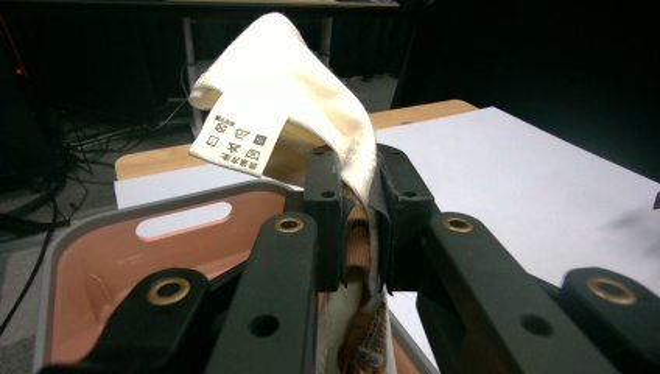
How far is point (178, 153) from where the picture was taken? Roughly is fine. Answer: 0.54 m.
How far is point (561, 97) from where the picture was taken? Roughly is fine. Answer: 1.05 m.
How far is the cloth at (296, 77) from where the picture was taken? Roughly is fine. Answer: 0.11 m.
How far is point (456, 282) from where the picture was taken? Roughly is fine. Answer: 0.06 m.
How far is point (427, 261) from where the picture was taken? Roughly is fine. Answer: 0.08 m.
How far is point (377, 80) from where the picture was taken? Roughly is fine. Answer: 2.75 m.
